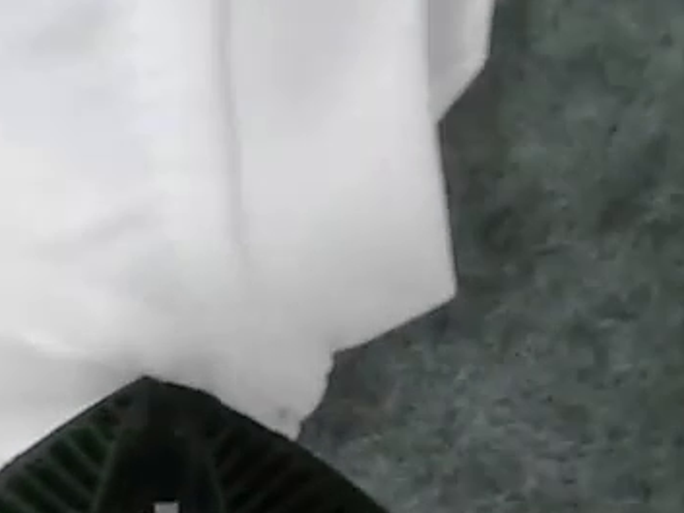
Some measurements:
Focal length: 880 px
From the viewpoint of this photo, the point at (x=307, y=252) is 10 cm away.
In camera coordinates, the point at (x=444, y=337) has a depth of 11 cm.
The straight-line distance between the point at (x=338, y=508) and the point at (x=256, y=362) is 2 cm.
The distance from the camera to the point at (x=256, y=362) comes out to 11 cm.
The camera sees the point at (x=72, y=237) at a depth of 10 cm.
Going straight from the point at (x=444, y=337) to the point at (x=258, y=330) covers 2 cm.
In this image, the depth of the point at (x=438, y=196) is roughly 10 cm.
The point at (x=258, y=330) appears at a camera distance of 11 cm.
